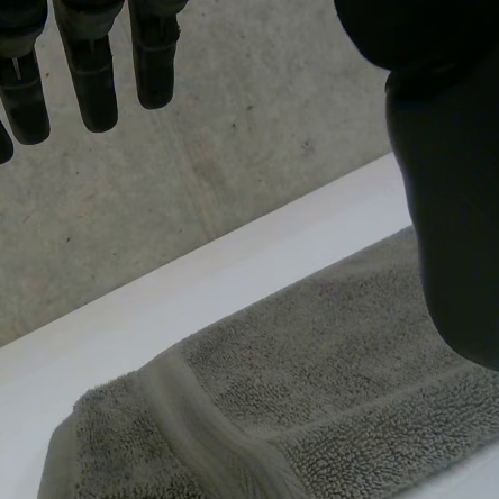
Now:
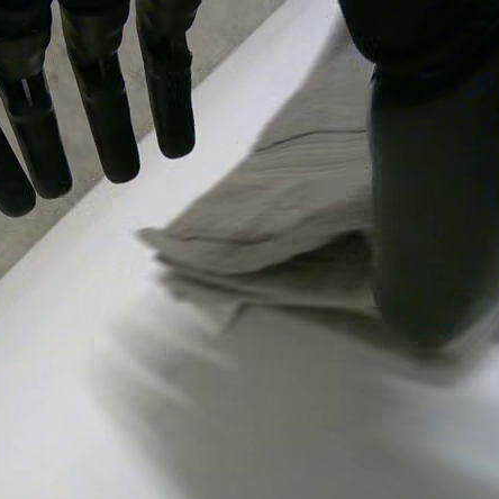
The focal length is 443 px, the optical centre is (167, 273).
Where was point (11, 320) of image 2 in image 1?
[139, 323]
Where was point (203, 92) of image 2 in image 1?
[364, 176]
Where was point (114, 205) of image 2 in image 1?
[257, 252]
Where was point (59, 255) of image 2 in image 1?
[193, 280]
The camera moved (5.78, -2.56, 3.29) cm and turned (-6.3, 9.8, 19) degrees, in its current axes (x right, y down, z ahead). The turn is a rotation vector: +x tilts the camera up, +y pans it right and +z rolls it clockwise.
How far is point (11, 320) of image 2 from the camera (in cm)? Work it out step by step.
Match in image 1: (139, 323)
Lens distortion: small
Corrected for the turn = (139, 323) rotated by (6.3, -9.8, -19) degrees = (73, 295)
Shift in x = 73 - 11 = 62 px
Pixels from centre = 73 - 167 = -94 px
Depth = (focal length * move right - pixels from centre * move ahead) / shift = (443 * 5.78 - (-94) * 3.29) / 62 = (2560.54 - (-309.26)) / 62 = 2869.8 / 62 = 46.3 cm
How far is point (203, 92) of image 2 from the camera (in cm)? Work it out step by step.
Match in image 1: (364, 176)
Lens distortion: small
Corrected for the turn = (364, 176) rotated by (6.3, -9.8, -19) degrees = (237, 84)
Shift in x = 237 - 203 = 34 px
Pixels from centre = 237 - 167 = 70 px
Depth = (focal length * move right - pixels from centre * move ahead) / shift = (443 * 5.78 - 70 * 3.29) / 34 = (2560.54 - 230.3) / 34 = 2330.24 / 34 = 68.5 cm
